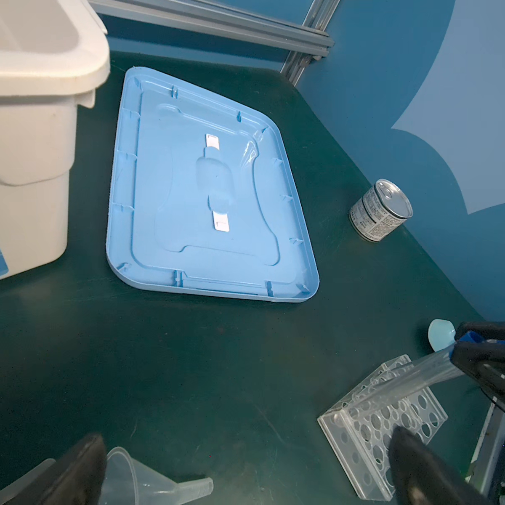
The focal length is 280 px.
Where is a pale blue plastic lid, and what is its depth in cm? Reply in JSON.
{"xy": [202, 179], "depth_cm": 36.2}
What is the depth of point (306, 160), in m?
0.51
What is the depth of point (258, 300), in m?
0.32
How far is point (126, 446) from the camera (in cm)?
21.0
